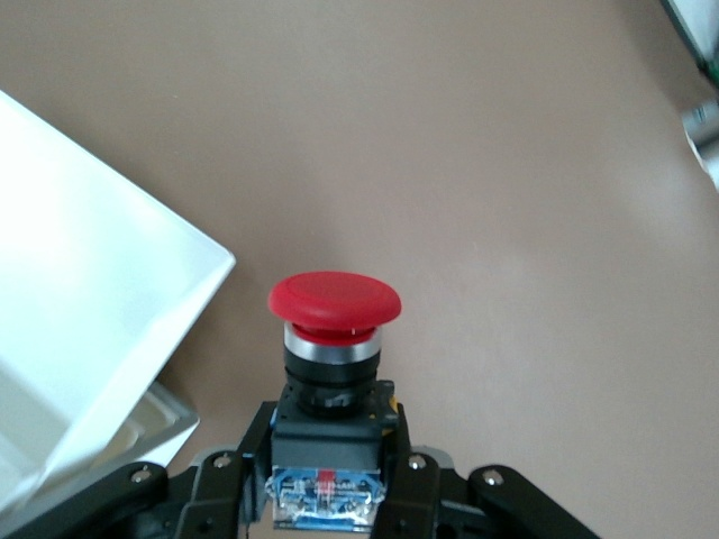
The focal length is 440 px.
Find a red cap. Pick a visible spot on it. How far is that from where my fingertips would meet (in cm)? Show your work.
Where the fingertips would meet: at (333, 429), depth ≈ 16.4 cm
Red cap: at (333, 308), depth ≈ 12.3 cm
Forward = object depth − fingertip depth = 12.3 − 16.4 = -4.1 cm
Right of the fingertips ≈ 0.3 cm
Down from the fingertips ≈ -4.9 cm
Distance = √(forward² + right² + down²) = √((-4.1)² + 0.3² + (-4.9)²) = 6.4 cm
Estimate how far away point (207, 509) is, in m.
0.093
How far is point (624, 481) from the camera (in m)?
0.405
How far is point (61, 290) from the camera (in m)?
0.331
